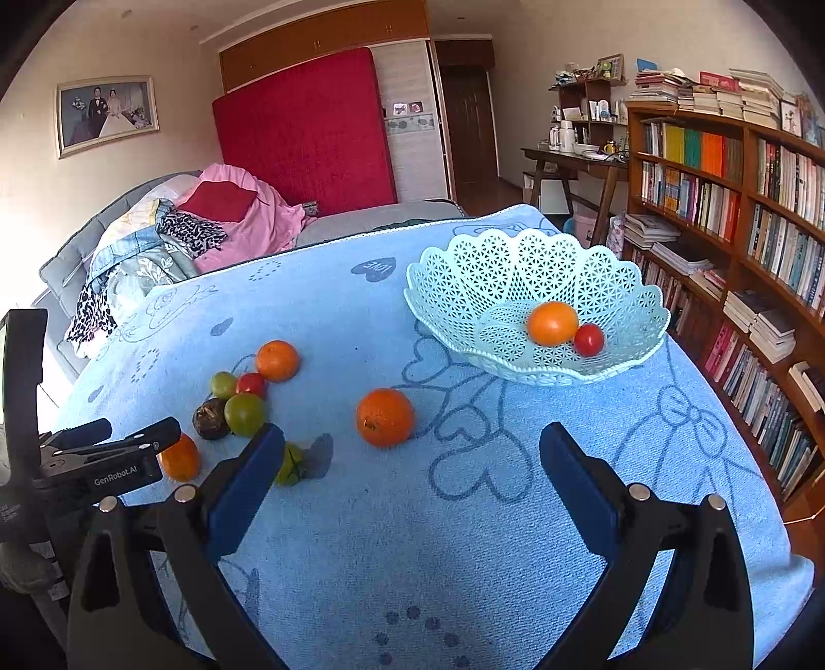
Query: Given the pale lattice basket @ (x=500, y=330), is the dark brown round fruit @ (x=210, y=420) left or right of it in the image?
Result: left
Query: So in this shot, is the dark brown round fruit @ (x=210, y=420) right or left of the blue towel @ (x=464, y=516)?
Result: left
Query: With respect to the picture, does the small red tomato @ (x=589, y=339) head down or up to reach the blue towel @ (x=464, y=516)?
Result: down
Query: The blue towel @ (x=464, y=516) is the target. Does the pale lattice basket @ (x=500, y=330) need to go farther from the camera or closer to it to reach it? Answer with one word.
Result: closer
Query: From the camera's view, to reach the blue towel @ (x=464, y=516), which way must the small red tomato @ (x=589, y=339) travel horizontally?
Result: left
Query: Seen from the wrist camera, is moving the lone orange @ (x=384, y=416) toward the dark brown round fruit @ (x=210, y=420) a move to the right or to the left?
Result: left
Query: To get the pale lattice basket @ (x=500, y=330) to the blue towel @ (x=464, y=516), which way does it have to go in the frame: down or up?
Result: down
